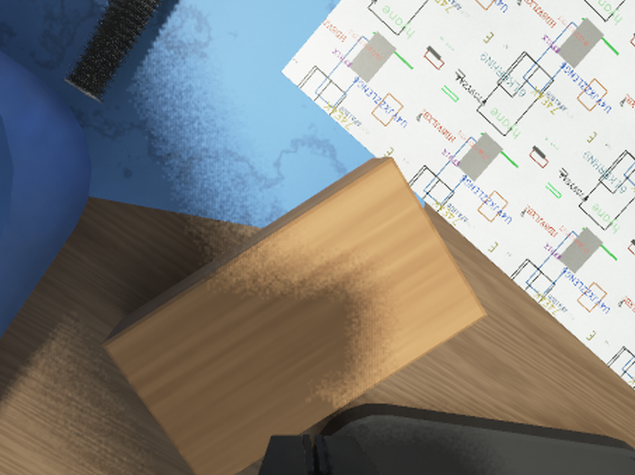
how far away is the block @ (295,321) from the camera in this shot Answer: ~20.1 cm
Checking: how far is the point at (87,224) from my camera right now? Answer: ~22.4 cm
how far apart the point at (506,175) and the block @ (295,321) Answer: ~10.3 cm
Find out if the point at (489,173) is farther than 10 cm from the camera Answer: Yes
